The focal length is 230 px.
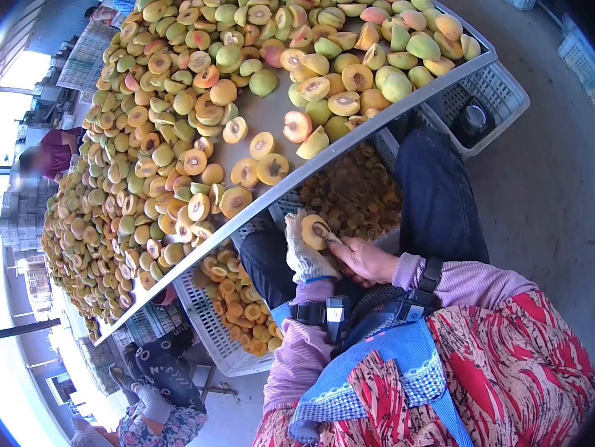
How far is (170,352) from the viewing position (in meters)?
0.724

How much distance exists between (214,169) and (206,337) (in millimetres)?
603

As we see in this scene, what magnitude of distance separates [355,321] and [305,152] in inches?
11.64

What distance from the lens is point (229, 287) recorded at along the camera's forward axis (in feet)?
2.538

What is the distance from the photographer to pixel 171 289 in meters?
0.795

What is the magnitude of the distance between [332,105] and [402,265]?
29.3cm

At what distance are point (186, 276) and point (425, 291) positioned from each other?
0.808 metres

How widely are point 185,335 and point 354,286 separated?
2.731 feet

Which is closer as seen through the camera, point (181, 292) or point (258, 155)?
point (258, 155)

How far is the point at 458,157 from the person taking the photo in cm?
28.8

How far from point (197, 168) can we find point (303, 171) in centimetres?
26.3

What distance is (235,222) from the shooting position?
1.386 ft

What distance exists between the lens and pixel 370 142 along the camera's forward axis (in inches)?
28.70

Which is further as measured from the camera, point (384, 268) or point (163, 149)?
point (163, 149)

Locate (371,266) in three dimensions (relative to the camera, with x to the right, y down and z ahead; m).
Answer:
(0.107, 0.061, 0.314)

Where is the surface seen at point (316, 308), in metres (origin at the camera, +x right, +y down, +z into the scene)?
(0.030, 0.130, 0.335)

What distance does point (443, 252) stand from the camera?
0.286m

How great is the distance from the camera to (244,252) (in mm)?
409

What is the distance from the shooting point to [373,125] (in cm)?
32.3

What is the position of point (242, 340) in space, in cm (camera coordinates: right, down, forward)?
(-21.2, 45.3, 79.0)

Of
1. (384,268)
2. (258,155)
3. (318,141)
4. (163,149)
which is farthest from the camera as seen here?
(163,149)

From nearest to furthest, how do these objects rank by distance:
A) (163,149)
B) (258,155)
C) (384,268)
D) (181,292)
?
(384,268) < (258,155) < (163,149) < (181,292)

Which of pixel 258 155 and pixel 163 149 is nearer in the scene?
pixel 258 155
